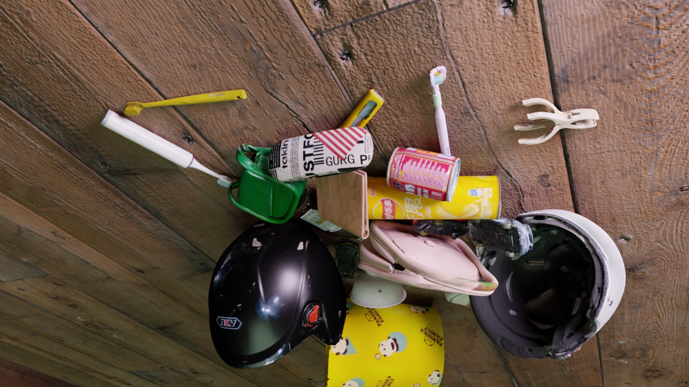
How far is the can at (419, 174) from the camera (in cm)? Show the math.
Edges: (388, 165), (457, 180)
Actual size ≈ 10.3 cm
Size in the image = √((457 - 388)² + (180 - 165)²) = 71 px
Focal length ≈ 490 px
Distance from the camera = focal length × actual size / size in the image = 490 × 10.3 / 71 = 71.1 cm
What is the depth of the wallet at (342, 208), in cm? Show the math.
Edges: (359, 170), (359, 238)
Actual size ≈ 10.6 cm
Size in the image = 238 - 170 = 68 px
Distance from the camera = focal length × actual size / size in the image = 490 × 10.6 / 68 = 76.4 cm
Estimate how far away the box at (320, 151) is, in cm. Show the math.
Edges: (268, 163), (373, 144)
Actual size ≈ 15.0 cm
Size in the image = √((373 - 268)² + (163 - 144)²) = 107 px
Distance from the camera = focal length × actual size / size in the image = 490 × 15.0 / 107 = 68.7 cm
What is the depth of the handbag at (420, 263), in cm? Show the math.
Edges: (361, 244), (498, 283)
Actual size ≈ 23.2 cm
Size in the image = √((498 - 361)² + (283 - 244)²) = 142 px
Distance from the camera = focal length × actual size / size in the image = 490 × 23.2 / 142 = 80.1 cm
